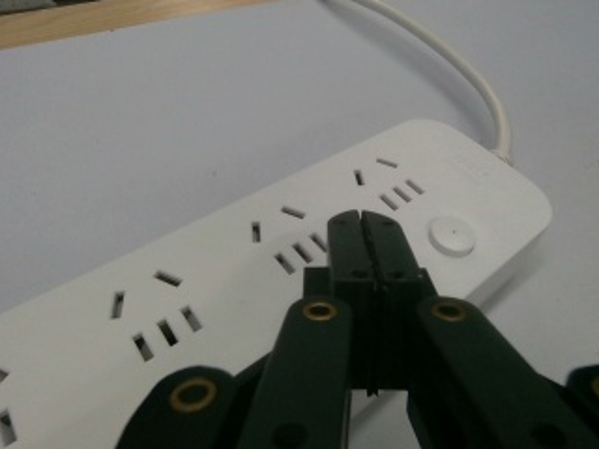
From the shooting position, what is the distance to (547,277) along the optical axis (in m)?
0.15

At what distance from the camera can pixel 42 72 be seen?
22.1 centimetres

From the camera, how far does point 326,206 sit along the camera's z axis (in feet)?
0.42

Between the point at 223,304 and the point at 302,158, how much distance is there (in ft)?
0.32

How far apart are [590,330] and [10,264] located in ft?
0.68

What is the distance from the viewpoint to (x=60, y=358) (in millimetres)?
96

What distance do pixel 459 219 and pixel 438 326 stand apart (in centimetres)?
6.8

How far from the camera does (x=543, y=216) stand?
0.13m

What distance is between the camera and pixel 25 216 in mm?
161

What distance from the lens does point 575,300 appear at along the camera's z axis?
0.483ft

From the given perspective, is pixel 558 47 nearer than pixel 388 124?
No

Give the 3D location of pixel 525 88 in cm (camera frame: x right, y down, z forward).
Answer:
(13.6, -8.2, 23.8)

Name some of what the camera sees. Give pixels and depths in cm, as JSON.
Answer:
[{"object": "round button", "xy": [450, 232], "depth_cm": 12.3}]

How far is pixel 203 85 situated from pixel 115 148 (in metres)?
0.06

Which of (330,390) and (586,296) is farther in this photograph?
(586,296)

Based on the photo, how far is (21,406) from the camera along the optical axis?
89mm

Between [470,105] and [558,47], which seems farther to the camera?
[558,47]

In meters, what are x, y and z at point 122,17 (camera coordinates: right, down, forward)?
(-0.128, -0.150, 0.300)
